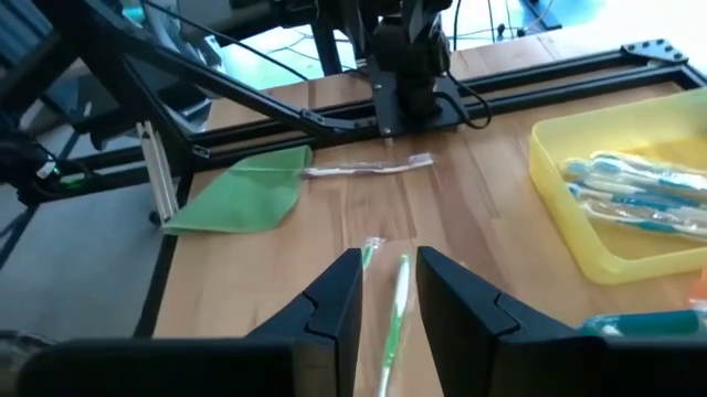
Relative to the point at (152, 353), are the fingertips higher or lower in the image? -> higher
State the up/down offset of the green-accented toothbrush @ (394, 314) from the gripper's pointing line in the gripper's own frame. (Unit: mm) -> 187 millimeters down
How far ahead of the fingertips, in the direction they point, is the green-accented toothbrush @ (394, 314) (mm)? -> 207 millimeters
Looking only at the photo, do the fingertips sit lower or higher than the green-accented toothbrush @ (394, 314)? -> higher
